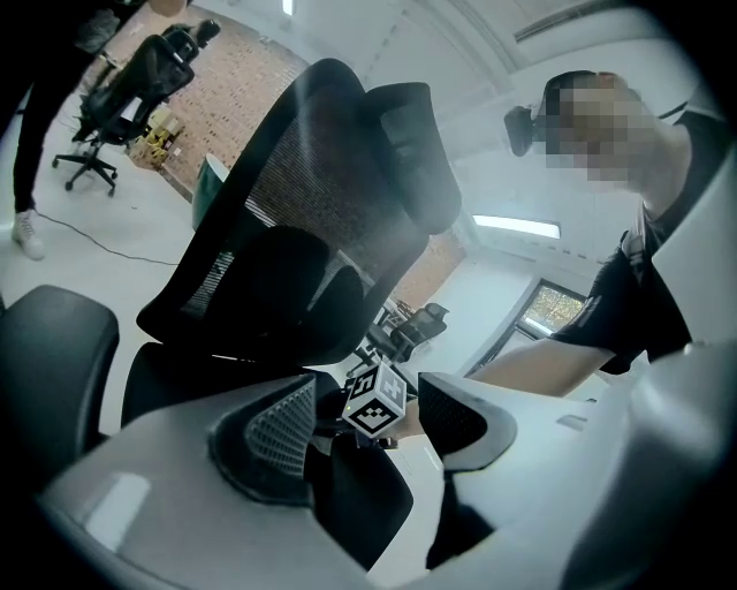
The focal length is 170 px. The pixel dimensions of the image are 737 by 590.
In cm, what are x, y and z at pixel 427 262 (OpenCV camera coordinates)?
(106.3, -57.8, 306.3)

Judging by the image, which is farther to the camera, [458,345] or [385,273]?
[458,345]

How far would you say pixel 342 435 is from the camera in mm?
243

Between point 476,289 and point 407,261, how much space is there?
9.176 ft

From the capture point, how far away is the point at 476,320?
2.41 meters

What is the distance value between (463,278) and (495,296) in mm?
758

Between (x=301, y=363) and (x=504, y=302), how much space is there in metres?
2.87

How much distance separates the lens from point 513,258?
8.222ft

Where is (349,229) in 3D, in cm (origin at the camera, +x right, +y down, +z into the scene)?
(-3.9, -12.6, 32.9)

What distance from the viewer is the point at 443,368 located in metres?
2.33

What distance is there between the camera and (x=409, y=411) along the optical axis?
0.25m

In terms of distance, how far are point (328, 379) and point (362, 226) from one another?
0.44 metres

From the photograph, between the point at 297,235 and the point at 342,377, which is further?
the point at 342,377

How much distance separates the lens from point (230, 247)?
19.9 centimetres

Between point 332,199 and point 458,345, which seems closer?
point 332,199

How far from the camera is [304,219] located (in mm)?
258

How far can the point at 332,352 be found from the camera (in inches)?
17.99

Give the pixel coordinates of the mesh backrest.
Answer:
(323, 219)
